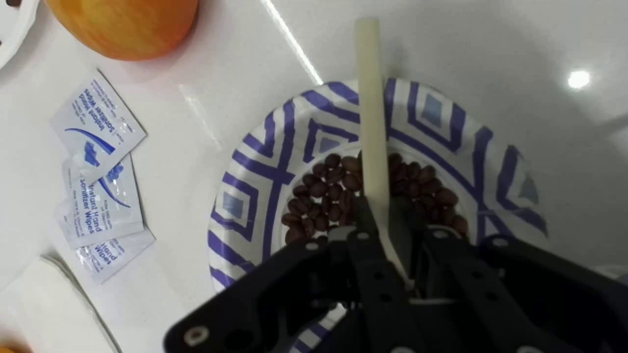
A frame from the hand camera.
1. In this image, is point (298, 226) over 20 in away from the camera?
No.
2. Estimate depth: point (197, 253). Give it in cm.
21.9 cm.
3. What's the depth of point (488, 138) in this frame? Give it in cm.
15.5 cm.
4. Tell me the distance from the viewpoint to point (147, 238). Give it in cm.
22.6 cm.
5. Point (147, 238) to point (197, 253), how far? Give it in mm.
36 mm.
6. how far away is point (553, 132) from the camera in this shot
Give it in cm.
17.5 cm.
